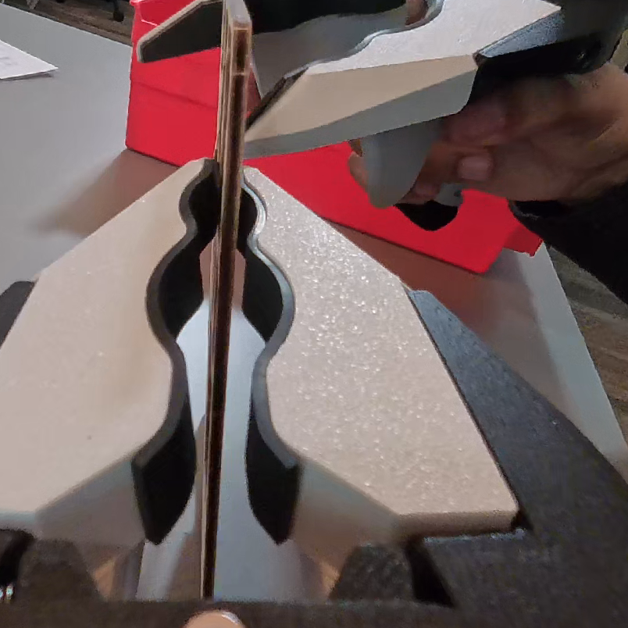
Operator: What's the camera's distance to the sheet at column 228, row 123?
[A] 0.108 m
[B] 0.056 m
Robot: A
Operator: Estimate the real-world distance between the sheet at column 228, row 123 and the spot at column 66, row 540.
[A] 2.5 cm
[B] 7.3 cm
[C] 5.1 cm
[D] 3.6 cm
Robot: B
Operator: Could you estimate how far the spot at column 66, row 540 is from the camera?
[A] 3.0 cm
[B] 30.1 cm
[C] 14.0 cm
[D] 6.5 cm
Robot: D
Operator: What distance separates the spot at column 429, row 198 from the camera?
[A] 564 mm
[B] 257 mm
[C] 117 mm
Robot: B
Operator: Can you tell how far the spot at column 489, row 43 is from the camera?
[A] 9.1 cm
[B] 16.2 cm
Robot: B
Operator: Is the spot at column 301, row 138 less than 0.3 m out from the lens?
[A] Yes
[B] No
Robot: A
